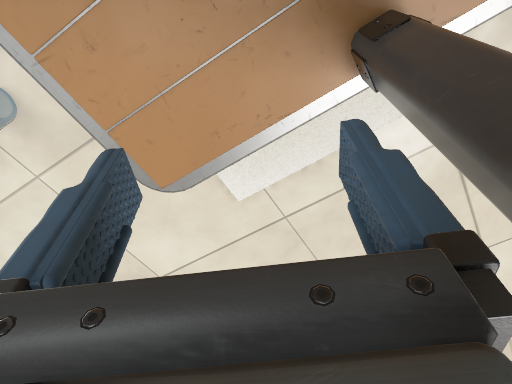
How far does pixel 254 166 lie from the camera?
537 mm

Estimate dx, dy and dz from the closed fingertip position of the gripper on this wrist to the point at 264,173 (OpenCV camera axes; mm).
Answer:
(24, -16, 393)

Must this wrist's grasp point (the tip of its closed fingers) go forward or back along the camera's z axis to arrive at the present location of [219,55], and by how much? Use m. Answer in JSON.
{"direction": "forward", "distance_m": 0.159}

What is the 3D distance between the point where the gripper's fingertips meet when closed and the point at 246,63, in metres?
0.196

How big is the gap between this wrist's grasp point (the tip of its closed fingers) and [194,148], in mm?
224

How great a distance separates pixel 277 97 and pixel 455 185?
1.381 ft

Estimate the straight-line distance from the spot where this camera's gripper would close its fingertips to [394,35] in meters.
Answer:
0.181

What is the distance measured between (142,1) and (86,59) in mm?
77

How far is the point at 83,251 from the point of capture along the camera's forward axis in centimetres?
10.7

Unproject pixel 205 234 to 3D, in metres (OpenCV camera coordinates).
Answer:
(-0.096, 0.081, 0.630)

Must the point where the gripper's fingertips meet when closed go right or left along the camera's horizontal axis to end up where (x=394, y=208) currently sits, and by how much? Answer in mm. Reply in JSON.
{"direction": "right", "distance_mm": 48}

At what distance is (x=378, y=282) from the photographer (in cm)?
6.2

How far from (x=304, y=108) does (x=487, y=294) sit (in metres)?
0.298

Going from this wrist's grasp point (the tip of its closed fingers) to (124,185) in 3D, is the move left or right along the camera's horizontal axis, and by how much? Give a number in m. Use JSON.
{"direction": "left", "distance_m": 0.047}

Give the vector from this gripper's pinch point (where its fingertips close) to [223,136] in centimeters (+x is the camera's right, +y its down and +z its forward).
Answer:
(-2.6, -4.6, 20.6)

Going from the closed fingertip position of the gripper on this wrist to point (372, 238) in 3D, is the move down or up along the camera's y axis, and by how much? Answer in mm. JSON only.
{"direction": "down", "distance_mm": 30}

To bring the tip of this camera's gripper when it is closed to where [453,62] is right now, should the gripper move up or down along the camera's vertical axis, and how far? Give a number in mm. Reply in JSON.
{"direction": "up", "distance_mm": 57}

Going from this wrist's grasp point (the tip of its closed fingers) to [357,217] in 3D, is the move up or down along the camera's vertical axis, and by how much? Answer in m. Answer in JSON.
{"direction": "down", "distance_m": 0.024}

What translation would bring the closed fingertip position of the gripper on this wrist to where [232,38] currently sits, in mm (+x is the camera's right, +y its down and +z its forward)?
(-12, -126, 150)

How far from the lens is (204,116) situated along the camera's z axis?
13.58 inches
